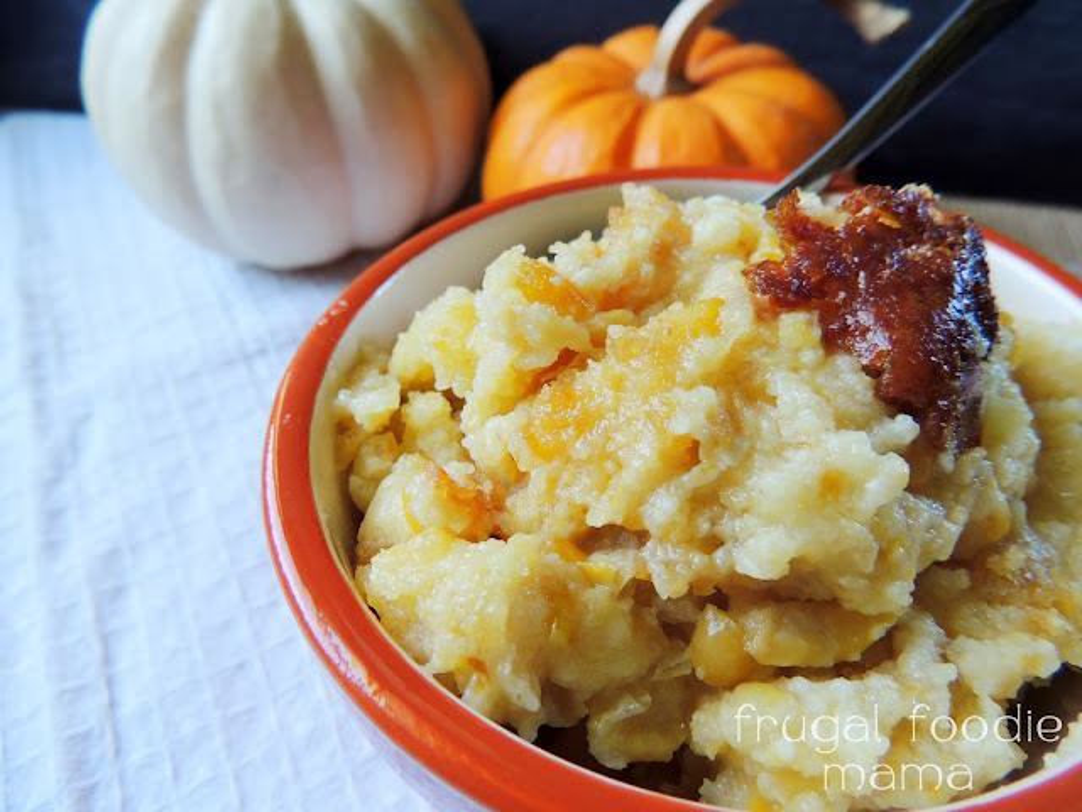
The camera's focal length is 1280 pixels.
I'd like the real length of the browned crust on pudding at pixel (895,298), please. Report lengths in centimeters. 4.1cm
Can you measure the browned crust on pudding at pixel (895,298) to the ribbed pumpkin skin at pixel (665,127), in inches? 4.2in
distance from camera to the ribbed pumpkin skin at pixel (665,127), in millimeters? 267mm
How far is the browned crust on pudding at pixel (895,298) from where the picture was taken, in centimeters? 17.1cm
